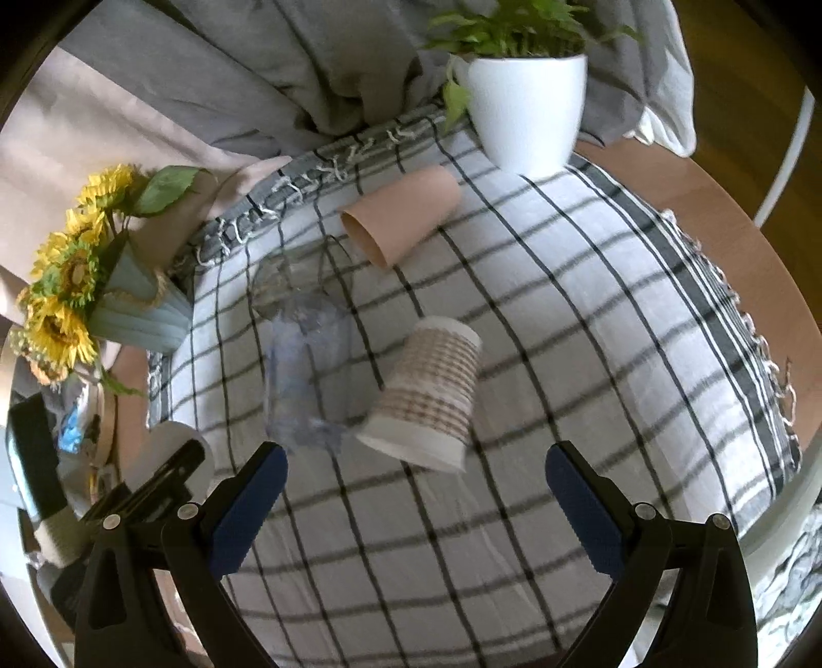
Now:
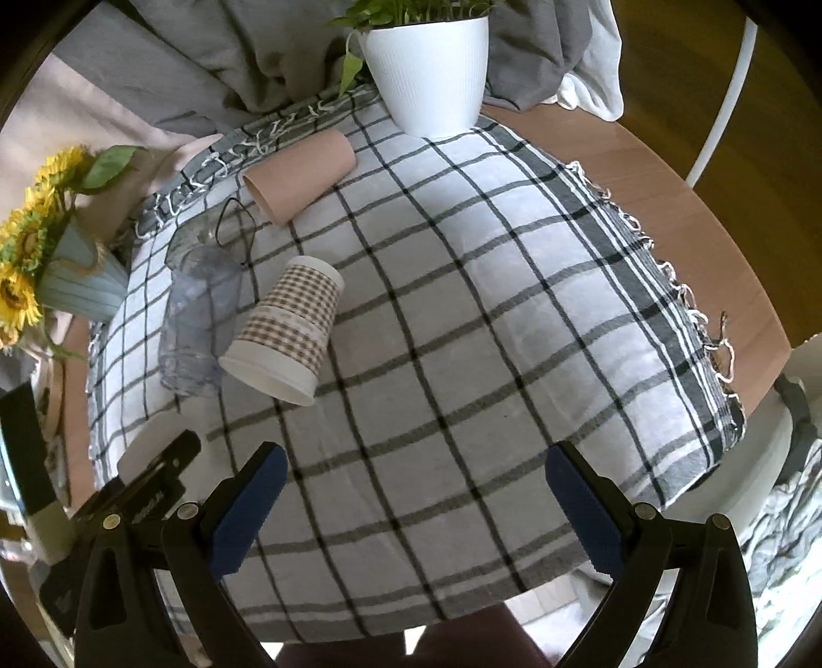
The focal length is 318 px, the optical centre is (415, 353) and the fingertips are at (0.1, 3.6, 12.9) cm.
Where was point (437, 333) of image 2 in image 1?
[571, 396]
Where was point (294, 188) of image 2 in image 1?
[401, 230]
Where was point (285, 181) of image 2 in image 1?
[390, 221]
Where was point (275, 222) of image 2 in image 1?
[378, 264]
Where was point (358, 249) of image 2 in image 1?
[480, 302]
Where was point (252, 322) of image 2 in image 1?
[402, 396]
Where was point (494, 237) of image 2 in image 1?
[612, 295]
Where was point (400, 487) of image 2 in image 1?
[537, 542]
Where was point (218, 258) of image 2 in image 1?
[322, 305]
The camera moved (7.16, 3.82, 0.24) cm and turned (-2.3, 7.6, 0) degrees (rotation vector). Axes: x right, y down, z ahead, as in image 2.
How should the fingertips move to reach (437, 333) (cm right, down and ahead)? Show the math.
Match in image 1: (571, 396)
Lens distortion: too large to triangulate
Estimated depth ≈ 23.1 cm
Right of the camera = (x - centre x) · depth / focal length = (437 - 415) · 23.1 / 318 = 1.6 cm
Down from the camera = (y - centre y) · depth / focal length = (333 - 353) · 23.1 / 318 = -1.5 cm
Offset = (right, down, depth) - fingertips = (1.6, -1.5, 23.1) - (0.1, 3.6, 12.9) = (1.5, -5.1, 10.2) cm
Between the fingers? no
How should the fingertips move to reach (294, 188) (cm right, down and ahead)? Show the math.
Match in image 1: (401, 230)
Lens distortion: too large to triangulate
Estimated depth ≈ 25.7 cm
Right of the camera ≈ -11.5 cm
Down from the camera ≈ -15.7 cm
Offset = (right, down, depth) - fingertips = (-11.5, -15.7, 25.7) - (0.1, 3.6, 12.9) = (-11.6, -19.3, 12.8) cm
Between the fingers? no
